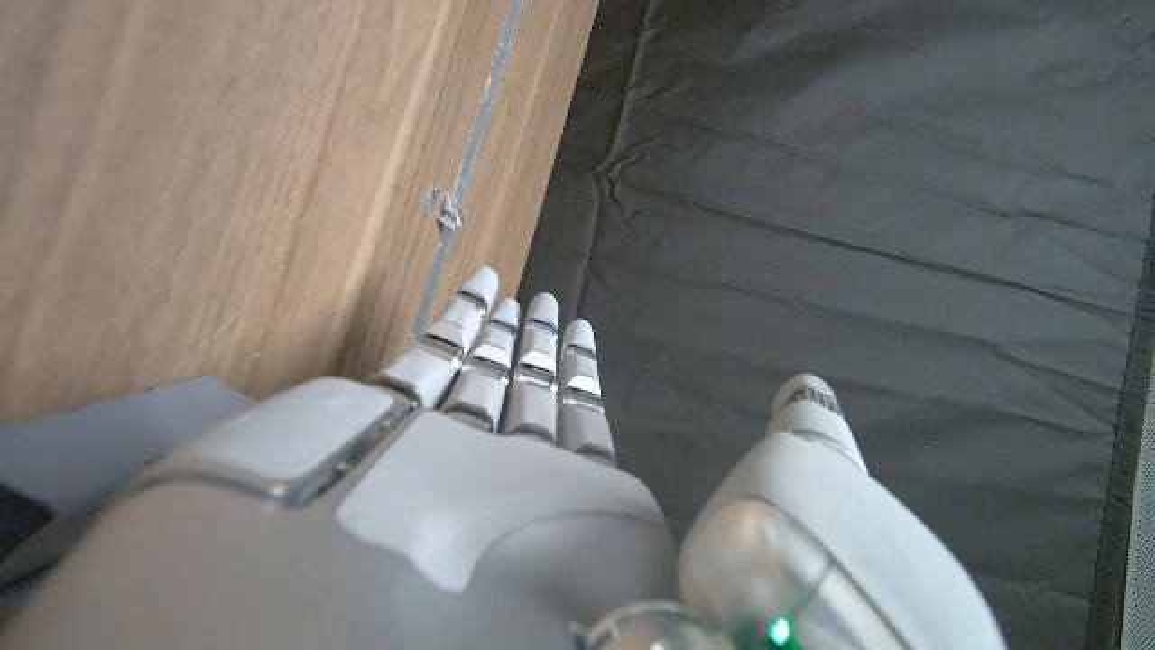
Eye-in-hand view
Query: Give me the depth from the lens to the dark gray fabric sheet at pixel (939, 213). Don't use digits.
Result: Five hundred sixty-three millimetres
